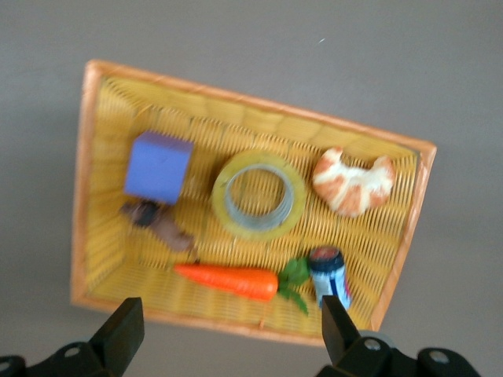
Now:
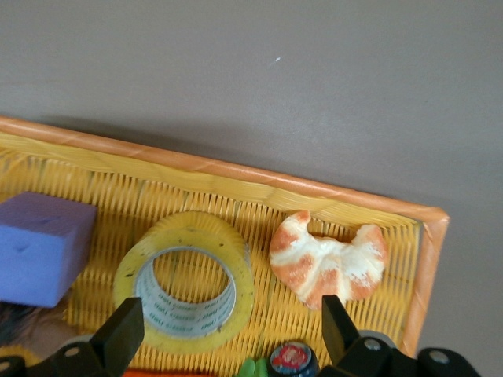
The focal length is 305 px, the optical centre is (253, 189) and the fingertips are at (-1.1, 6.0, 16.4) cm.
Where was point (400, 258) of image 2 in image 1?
[403, 179]
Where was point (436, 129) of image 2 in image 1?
[432, 93]
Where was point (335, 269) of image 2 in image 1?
[359, 185]
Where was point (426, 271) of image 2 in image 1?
[421, 185]
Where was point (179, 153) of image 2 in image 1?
[264, 100]
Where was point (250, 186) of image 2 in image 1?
[305, 126]
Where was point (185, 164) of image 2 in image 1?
[269, 106]
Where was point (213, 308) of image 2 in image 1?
[272, 215]
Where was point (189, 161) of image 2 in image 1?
[271, 105]
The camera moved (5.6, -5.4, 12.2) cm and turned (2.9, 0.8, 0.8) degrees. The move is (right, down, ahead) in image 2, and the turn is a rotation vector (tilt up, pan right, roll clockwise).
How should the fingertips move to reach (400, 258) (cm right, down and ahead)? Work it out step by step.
Same point in image 1: (403, 179)
Lens distortion: small
Without the rotation = (403, 179) rotated by (-2.9, -0.8, -0.8) degrees = (398, 192)
Disparity in y = 192 − 258 = -66 px
Pixels from centre = 192 − 189 = 3 px
Depth = (focal length × move down − pixels from centre × move ahead) / disparity = (305 × (-5.4) − 3 × 12.2) / (-66) = (-1647 − 36.6) / (-66) = -1683.6 / (-66) = 25.5 cm
Right of the camera ≈ 12.5 cm
Down from the camera ≈ 5.8 cm
Offset = (right, down, depth) − fingertips = (12.5, 5.8, 25.5) − (-1.1, 6.0, 16.4) = (13.6, -0.2, 9.1) cm
Between the fingers? no
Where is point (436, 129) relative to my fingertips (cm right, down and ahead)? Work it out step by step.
Same point in image 1: (432, 93)
Lens distortion: small, but the shift is too small to rely on once the turn is undone
Estimated depth ≈ 28.6 cm
Right of the camera ≈ 17.4 cm
Down from the camera ≈ -5.7 cm
Offset = (right, down, depth) − fingertips = (17.4, -5.7, 28.6) − (-1.1, 6.0, 16.4) = (18.5, -11.7, 12.2) cm
Between the fingers? no
